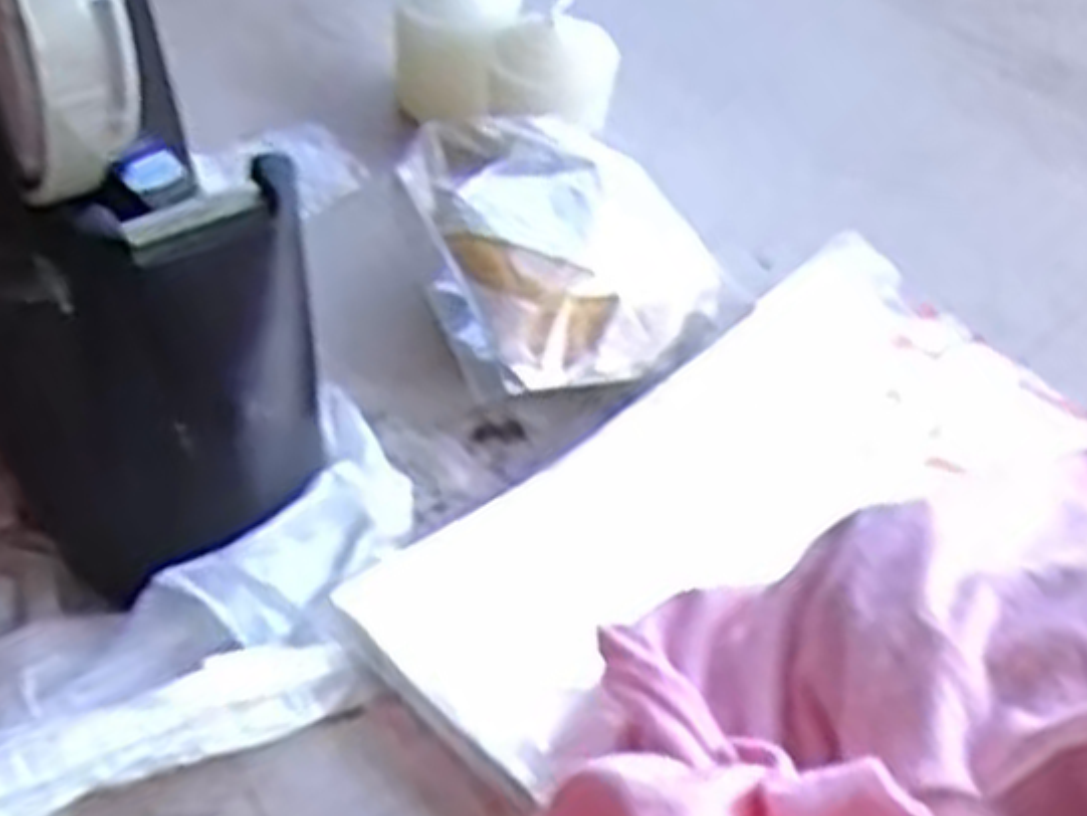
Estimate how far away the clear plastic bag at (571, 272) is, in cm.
42.3
